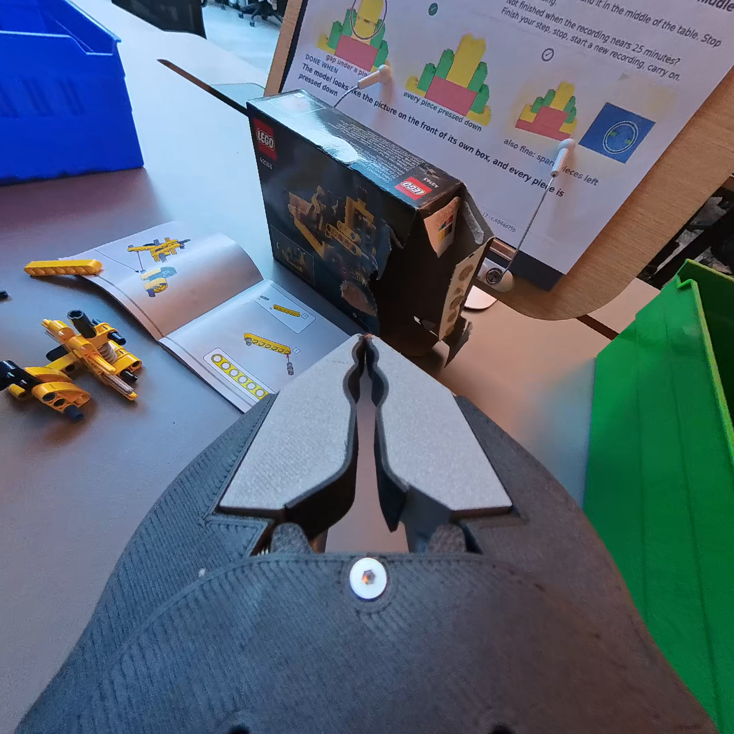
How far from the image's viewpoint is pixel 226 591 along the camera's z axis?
0.048 meters

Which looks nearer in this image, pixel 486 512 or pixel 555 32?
pixel 486 512

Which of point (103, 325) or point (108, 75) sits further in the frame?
point (108, 75)

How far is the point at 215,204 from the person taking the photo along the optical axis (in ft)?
1.075

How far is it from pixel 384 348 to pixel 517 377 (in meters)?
0.197

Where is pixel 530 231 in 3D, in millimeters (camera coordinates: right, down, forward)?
(119, -98, 223)

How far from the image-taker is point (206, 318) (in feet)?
0.770

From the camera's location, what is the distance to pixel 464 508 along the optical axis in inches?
2.53

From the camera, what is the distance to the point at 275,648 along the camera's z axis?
0.139 feet

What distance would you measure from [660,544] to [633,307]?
341 millimetres

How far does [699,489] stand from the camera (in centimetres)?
13.6

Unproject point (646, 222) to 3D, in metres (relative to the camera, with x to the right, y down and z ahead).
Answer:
(0.181, -0.093, 0.199)

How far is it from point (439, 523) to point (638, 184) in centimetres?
25.3

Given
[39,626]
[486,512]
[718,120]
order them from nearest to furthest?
[486,512] < [39,626] < [718,120]

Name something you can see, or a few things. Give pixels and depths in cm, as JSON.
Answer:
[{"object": "green bin", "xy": [655, 437], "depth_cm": 17.6}, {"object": "booklet", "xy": [206, 302], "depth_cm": 24.1}, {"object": "yellow beam", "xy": [63, 267], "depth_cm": 22.1}, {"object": "black Lego box", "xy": [349, 222], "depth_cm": 19.7}]

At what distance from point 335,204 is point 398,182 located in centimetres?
4.8

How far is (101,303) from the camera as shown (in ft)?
0.745

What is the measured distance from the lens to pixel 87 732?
0.036 m
